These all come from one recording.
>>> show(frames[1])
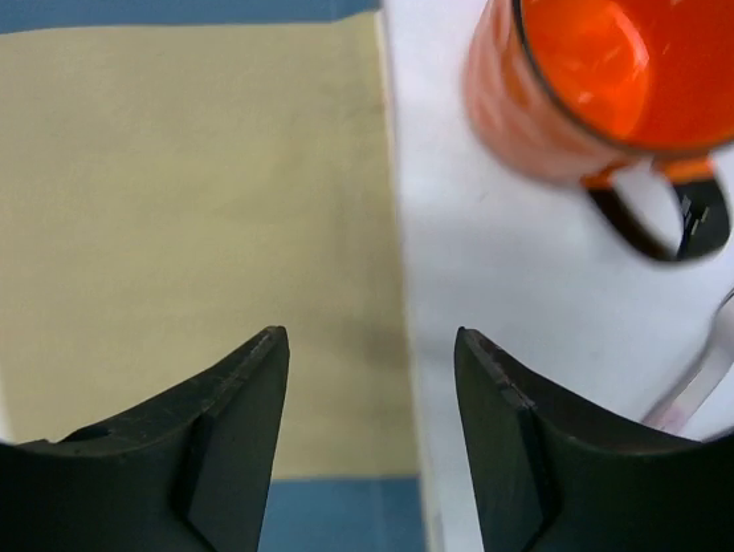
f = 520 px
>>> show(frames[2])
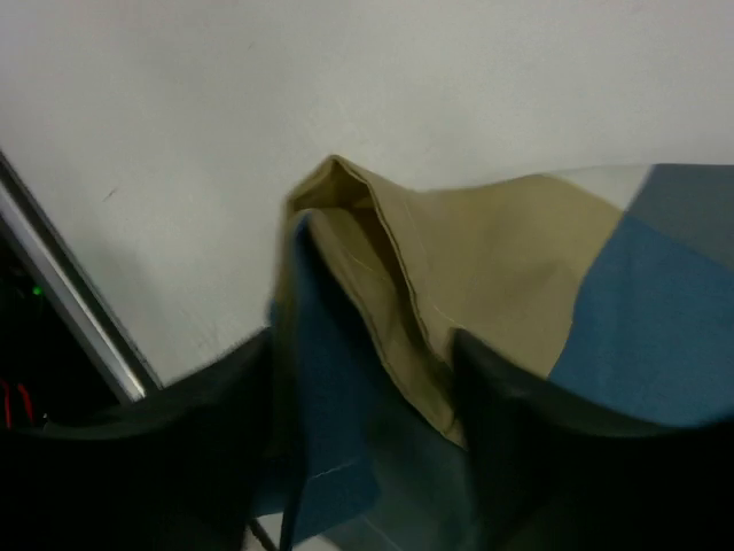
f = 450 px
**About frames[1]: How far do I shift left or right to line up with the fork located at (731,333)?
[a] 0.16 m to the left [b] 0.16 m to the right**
b

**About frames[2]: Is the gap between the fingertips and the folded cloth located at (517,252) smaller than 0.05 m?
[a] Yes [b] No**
b

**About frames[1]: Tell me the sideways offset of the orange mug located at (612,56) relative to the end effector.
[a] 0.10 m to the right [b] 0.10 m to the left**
a

